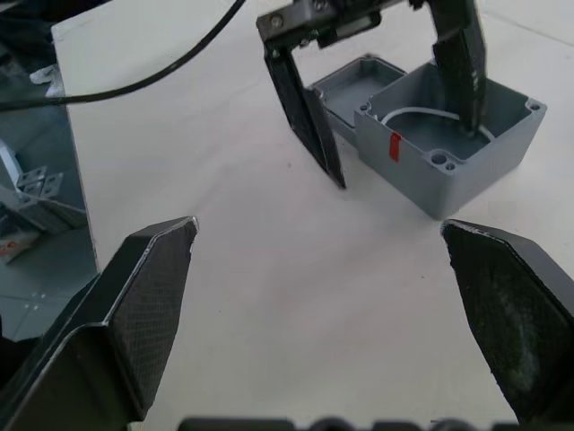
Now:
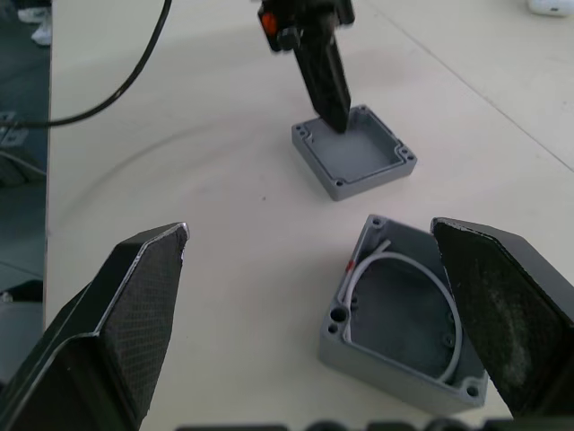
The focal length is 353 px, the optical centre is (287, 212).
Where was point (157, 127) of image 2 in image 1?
[174, 130]
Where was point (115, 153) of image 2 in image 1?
[140, 164]
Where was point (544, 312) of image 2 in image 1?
on the gripper
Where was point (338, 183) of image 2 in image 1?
moved
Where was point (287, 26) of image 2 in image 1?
moved
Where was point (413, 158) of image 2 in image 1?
moved
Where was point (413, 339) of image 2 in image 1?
hidden
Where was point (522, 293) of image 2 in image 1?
on the gripper
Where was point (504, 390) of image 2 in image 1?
on the gripper
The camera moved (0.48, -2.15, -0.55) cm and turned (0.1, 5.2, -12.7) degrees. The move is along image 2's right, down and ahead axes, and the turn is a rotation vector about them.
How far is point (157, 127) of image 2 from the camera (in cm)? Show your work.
In image 1: (174, 130)
Lens distortion: small
Without the rotation = (174, 130) rotated by (-0.1, -5.2, 12.7) degrees = (160, 101)
Shift in y = 101 - 127 = -26 px
Pixels from centre = 101 - 212 = -111 px
Depth = (focal length * move down - pixels from centre * move ahead) / shift = (353 * (-2.15) - (-111) * (-0.55)) / (-26) = (-758.95 - 61.05) / (-26) = -820 / (-26) = 31.5 cm
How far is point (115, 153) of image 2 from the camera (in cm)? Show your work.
In image 1: (140, 164)
Lens distortion: small
Without the rotation = (140, 164) rotated by (-0.1, -5.2, 12.7) degrees = (116, 127)
Shift in y = 127 - 153 = -26 px
Pixels from centre = 127 - 212 = -85 px
Depth = (focal length * move down - pixels from centre * move ahead) / shift = (353 * (-2.15) - (-85) * (-0.55)) / (-26) = (-758.95 - 46.75) / (-26) = -805.7 / (-26) = 31.0 cm
